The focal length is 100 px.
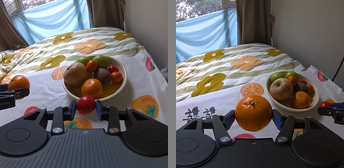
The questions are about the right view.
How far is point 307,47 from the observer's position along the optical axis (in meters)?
0.907

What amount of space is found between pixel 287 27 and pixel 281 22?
14.0 centimetres

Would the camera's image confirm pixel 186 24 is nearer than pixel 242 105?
No

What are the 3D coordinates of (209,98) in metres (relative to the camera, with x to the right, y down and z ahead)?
(-0.182, 0.051, 0.313)

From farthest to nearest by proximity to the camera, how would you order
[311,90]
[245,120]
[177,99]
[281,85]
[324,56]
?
[324,56] → [177,99] → [311,90] → [281,85] → [245,120]

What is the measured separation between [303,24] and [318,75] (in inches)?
29.37

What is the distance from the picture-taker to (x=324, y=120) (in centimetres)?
25.2

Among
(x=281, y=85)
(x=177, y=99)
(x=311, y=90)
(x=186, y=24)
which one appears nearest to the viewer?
(x=281, y=85)

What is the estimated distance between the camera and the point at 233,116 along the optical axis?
124 millimetres

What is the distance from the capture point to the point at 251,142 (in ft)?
0.193

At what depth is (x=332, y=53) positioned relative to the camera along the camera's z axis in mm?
656

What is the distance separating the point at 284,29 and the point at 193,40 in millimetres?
1331

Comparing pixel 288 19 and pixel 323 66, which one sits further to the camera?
pixel 288 19

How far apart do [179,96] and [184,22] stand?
116.5cm

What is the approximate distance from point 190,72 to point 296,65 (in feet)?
3.355

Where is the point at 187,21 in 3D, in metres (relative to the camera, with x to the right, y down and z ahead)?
(-1.025, -0.948, 0.877)

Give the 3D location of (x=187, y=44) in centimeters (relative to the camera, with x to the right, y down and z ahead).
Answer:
(-109.5, -62.9, 108.1)

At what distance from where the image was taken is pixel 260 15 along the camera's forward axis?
1.196 metres

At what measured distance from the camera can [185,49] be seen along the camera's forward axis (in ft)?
3.601

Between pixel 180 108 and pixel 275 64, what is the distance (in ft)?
2.629

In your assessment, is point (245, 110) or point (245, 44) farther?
point (245, 44)

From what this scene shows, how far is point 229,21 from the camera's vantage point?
1.220m

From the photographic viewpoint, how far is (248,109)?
125 mm
